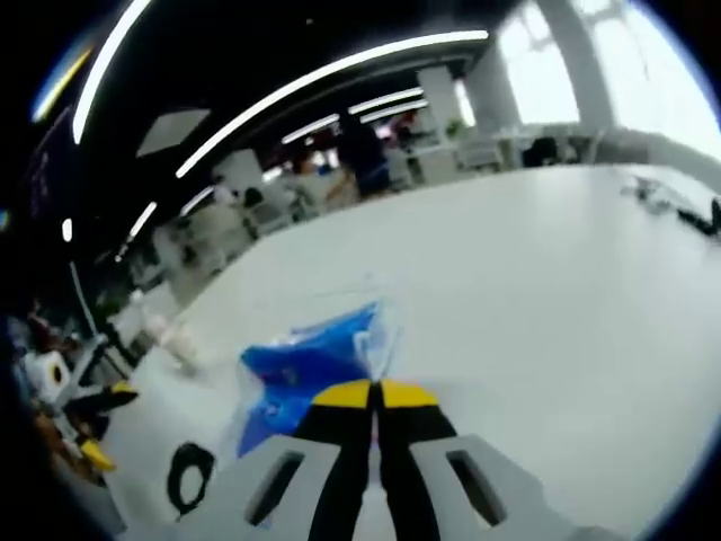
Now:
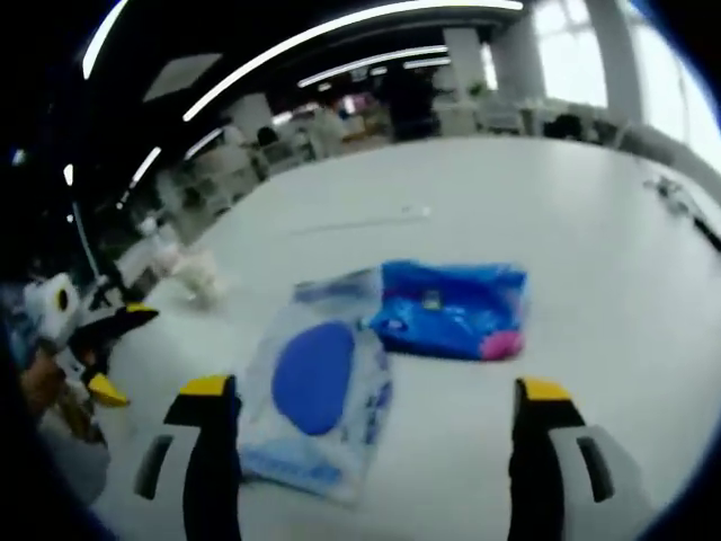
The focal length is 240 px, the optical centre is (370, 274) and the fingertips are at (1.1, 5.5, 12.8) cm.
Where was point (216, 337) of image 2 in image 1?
[199, 404]
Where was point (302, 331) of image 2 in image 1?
[258, 402]
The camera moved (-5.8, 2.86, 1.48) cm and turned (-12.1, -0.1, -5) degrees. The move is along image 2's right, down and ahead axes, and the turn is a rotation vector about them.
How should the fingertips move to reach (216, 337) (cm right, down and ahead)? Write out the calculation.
Same point in image 1: (199, 404)
Lens distortion: too large to triangulate
Depth ≈ 27.1 cm
Right of the camera ≈ -21.1 cm
Down from the camera ≈ 8.6 cm
From the fingertips = (right, down, depth) - fingertips = (-21.1, 8.6, 27.1) - (1.1, 5.5, 12.8) = (-22.2, 3.1, 14.3) cm
Between the fingers? no
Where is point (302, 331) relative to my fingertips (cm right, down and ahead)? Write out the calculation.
Same point in image 1: (258, 402)
Lens distortion: too large to triangulate
Depth ≈ 23.2 cm
Right of the camera ≈ -6.9 cm
Down from the camera ≈ 5.8 cm
From the fingertips = (right, down, depth) - fingertips = (-6.9, 5.8, 23.2) - (1.1, 5.5, 12.8) = (-8.0, 0.3, 10.4) cm
Between the fingers? no
